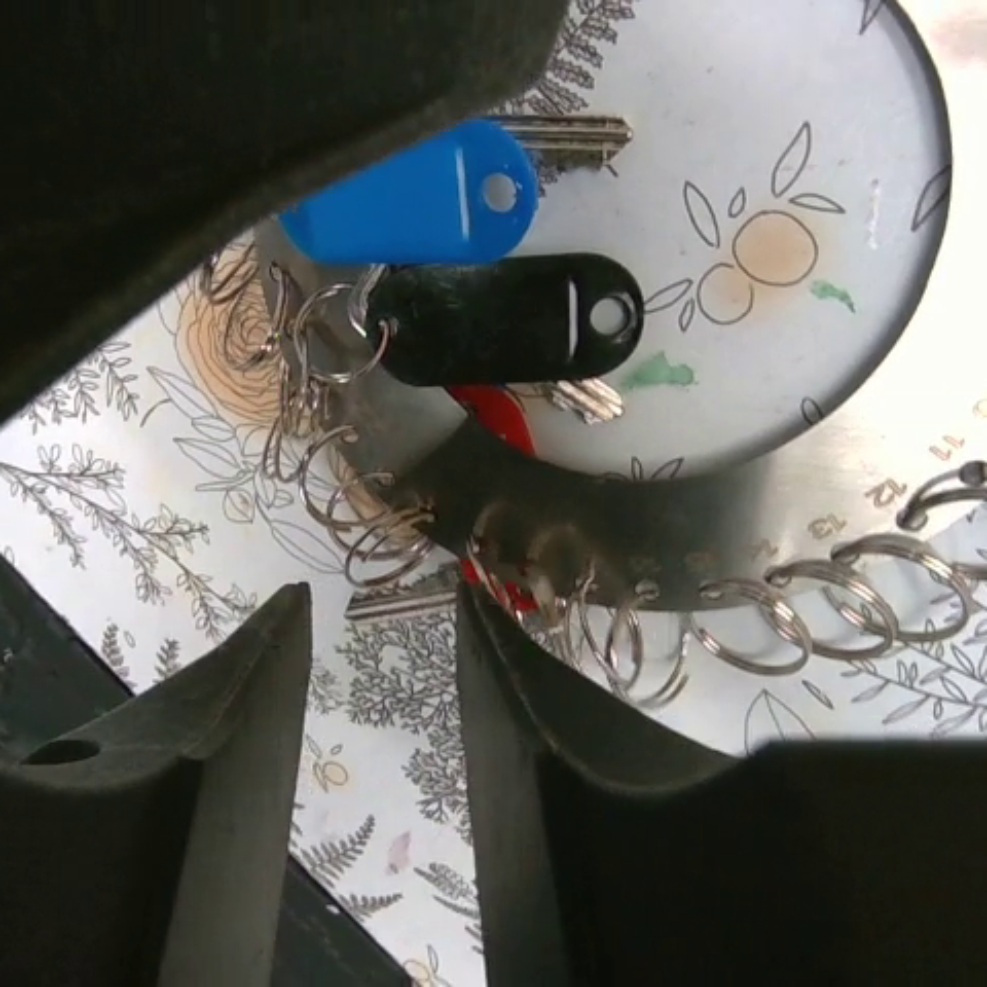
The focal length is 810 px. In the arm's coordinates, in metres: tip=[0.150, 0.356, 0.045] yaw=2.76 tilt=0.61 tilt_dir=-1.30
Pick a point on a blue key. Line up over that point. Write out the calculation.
Blue key: at (453, 200)
Where the gripper would land: (436, 544)
Error right in the image ~ 0.007 m
Error up in the image ~ 0.071 m
Image right, in the arm's axes = (cos(yaw), sin(yaw)) = (cos(2.76), sin(2.76)) = (-0.928, 0.372)
Image up, in the arm's axes = (-sin(yaw), cos(yaw)) = (-0.372, -0.928)
Move = error right * image right + error up * image up = 0.007 * (-0.928, 0.372) + 0.071 * (-0.372, -0.928) = (-0.033, -0.063) m
New position = tip + move = (0.150, 0.356) + (-0.033, -0.063) = (0.117, 0.293) m
Length of the move = sqrt((-0.033)**2 + (-0.063)**2) = 0.071 m
Lined up before moving (within 0.02 m)? 0.071 >= 0.02, so no
